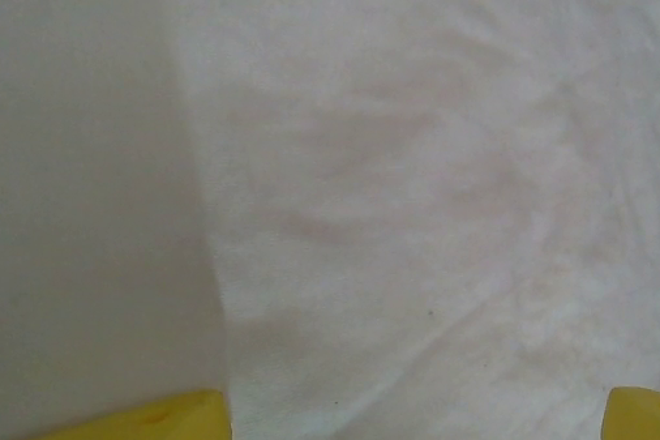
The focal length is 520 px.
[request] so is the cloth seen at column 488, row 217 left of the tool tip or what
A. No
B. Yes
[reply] A
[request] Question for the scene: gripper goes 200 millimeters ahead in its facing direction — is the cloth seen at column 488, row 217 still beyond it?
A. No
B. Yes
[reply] A
